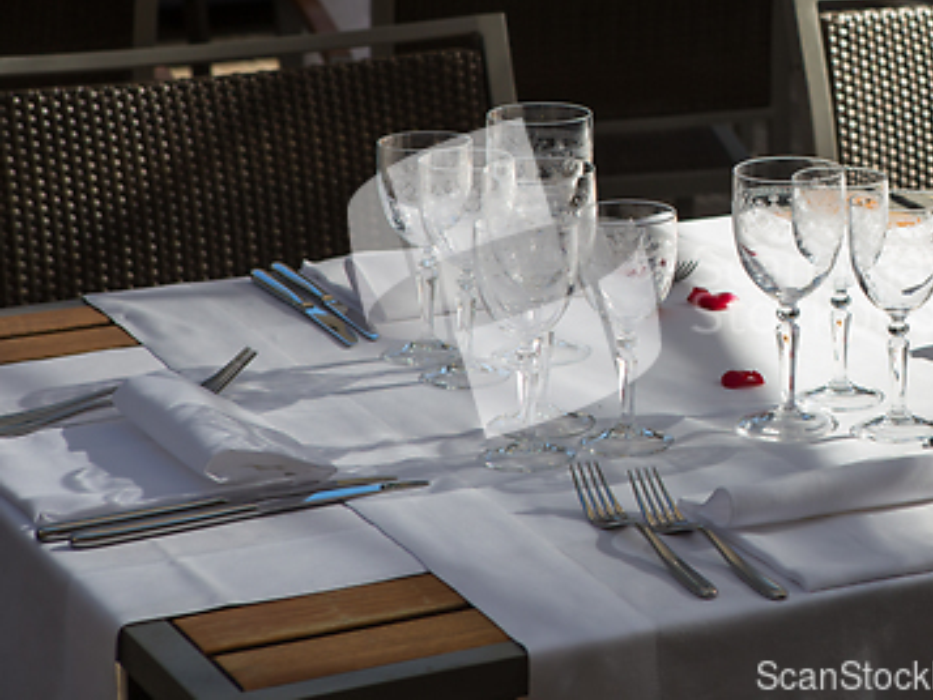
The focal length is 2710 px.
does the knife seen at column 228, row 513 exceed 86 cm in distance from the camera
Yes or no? yes
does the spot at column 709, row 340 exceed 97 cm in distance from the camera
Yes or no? yes
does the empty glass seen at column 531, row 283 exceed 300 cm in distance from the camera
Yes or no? no
